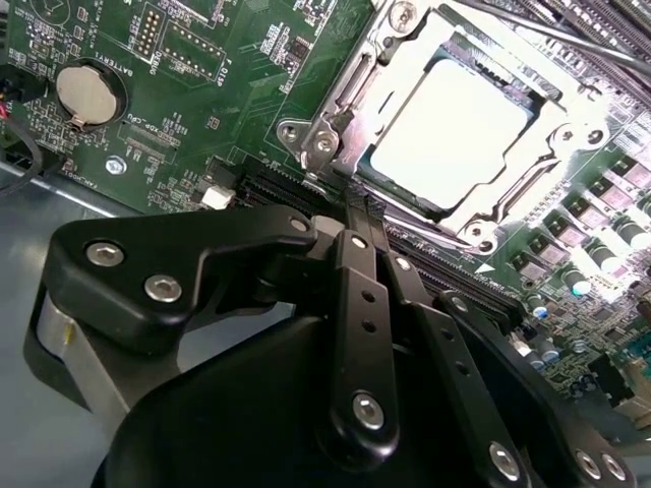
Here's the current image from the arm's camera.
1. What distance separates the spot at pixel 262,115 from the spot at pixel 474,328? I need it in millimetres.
99 mm
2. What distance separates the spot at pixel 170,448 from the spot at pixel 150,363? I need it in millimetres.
21 mm
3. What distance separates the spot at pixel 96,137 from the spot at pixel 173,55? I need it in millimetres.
46 mm
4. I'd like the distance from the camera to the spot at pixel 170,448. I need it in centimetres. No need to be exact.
5 cm
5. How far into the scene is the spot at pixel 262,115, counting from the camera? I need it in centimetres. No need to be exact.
14 cm
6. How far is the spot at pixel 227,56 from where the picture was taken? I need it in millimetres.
133 mm
